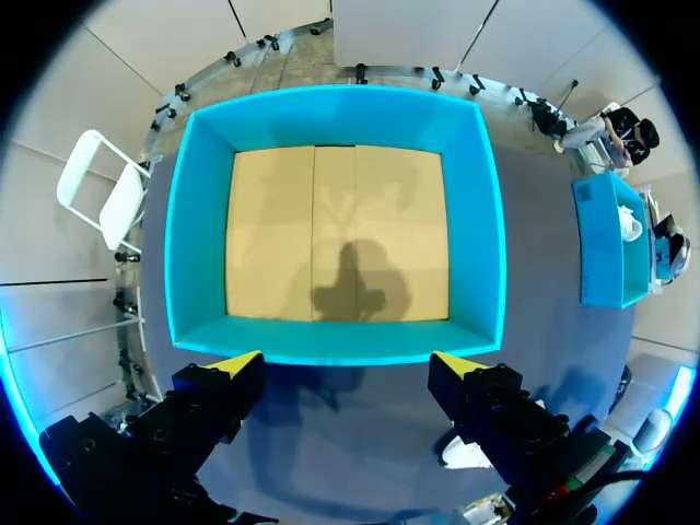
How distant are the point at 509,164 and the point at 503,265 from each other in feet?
0.960

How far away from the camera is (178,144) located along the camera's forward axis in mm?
1113

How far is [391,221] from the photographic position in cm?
33.9

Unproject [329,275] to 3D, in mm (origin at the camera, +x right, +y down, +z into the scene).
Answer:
(-27, 10, 339)

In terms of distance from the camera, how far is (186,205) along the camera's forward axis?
0.228 meters

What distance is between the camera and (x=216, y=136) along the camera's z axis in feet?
0.871

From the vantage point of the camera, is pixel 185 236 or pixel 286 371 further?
pixel 286 371

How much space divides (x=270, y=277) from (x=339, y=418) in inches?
10.57

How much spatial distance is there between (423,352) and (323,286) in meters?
0.180

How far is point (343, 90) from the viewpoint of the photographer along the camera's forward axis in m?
0.207

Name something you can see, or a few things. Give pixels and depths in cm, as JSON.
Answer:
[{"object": "teal cardboard shoebox", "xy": [329, 342], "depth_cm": 24.9}]

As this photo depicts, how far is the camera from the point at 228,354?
20.2 centimetres

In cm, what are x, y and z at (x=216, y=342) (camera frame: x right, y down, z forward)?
(-14.6, 8.3, 21.7)

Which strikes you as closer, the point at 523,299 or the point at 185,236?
the point at 185,236

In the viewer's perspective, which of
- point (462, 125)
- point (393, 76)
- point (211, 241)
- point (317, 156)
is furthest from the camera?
point (393, 76)

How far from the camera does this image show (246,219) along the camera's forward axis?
33.6 cm

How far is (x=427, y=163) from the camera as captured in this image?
1.109 feet

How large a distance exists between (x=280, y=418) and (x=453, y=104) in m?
0.550
